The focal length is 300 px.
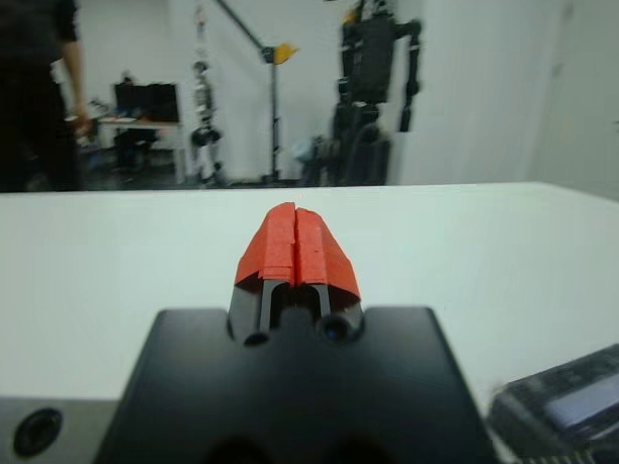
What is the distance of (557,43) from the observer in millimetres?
2457

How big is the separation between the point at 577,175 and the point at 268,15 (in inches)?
110.19

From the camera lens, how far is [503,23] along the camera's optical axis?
7.716 ft

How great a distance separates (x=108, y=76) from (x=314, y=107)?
208.4 centimetres

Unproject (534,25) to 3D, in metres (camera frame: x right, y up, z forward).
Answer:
(1.721, 1.578, 2.388)

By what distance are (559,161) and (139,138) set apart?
3719 mm

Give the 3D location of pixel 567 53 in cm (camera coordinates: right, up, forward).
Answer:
(201.0, 139.3, 242.2)

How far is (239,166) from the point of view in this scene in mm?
3010

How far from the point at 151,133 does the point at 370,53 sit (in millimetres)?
2193

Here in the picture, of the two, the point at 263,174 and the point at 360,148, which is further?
the point at 263,174

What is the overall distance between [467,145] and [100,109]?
3197 millimetres

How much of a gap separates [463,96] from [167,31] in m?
2.775

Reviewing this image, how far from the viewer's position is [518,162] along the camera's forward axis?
275.8 cm

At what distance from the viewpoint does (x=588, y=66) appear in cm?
230.1

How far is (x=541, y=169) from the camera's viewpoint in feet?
8.887

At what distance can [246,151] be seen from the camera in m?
2.967

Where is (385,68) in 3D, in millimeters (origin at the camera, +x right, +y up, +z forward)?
(443, 952, 1823)

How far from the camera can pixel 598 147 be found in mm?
2296

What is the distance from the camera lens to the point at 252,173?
304.8cm
